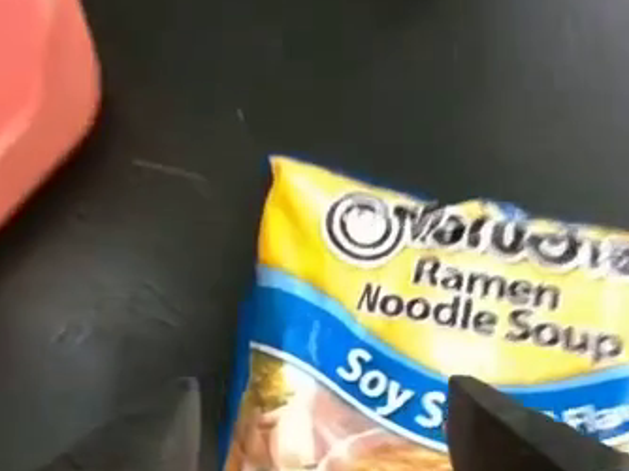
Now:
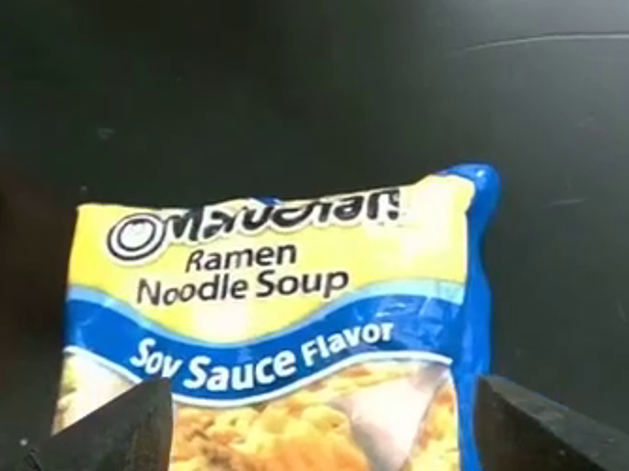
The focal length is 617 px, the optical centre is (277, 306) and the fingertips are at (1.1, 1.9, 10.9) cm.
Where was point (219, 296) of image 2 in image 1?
[458, 324]
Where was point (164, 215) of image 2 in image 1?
[389, 203]
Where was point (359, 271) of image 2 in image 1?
out of view
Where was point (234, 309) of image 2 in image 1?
[477, 345]
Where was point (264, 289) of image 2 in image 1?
[517, 331]
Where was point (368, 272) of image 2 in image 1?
out of view
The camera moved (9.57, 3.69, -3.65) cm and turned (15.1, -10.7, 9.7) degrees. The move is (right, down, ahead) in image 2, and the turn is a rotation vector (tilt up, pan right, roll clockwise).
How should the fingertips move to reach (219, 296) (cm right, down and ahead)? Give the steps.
Match in image 1: (458, 324)
Lens distortion: small
With the camera's turn undone = (458, 324) rotated by (-15.1, 10.7, -9.7) degrees = (617, 454)
Parallax in x = 617 - 219 = 398 px
Pixels from centre = 617 - 277 = 340 px
Depth = (focal length · move right - pixels from centre · move ahead) / parallax = (617 · 9.57 - 340 · (-3.65)) / 398 = (5904.69 - (-1241)) / 398 = 7145.69 / 398 = 18.0 cm
Right of the camera = (x - centre x) · depth / focal length = (219 - 277) · 18.0 / 617 = -1.7 cm
Down from the camera = (y - centre y) · depth / focal length = (296 - 306) · 18.0 / 617 = -0.3 cm
From the fingertips = (right, down, depth) - fingertips = (-1.7, -0.3, 18.0) - (1.1, 1.9, 10.9) = (-2.8, -2.2, 7.1) cm
Between the fingers? no
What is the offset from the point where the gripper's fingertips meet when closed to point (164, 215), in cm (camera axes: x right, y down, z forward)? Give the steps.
Match in image 1: (389, 203)
Lens distortion: small
With the camera's turn undone = (389, 203) rotated by (-15.1, 10.7, -9.7) degrees = (505, 337)
Parallax in x = 505 - 164 = 341 px
Pixels from centre = 505 - 277 = 228 px
Depth = (focal length · move right - pixels from centre · move ahead) / parallax = (617 · 9.57 - 228 · (-3.65)) / 341 = (5904.69 - (-832.2)) / 341 = 6736.89 / 341 = 19.8 cm
Right of the camera = (x - centre x) · depth / focal length = (164 - 277) · 19.8 / 617 = -3.6 cm
Down from the camera = (y - centre y) · depth / focal length = (215 - 306) · 19.8 / 617 = -2.9 cm
From the fingertips = (right, down, depth) - fingertips = (-3.6, -2.9, 19.8) - (1.1, 1.9, 10.9) = (-4.7, -4.8, 8.9) cm
Between the fingers? no
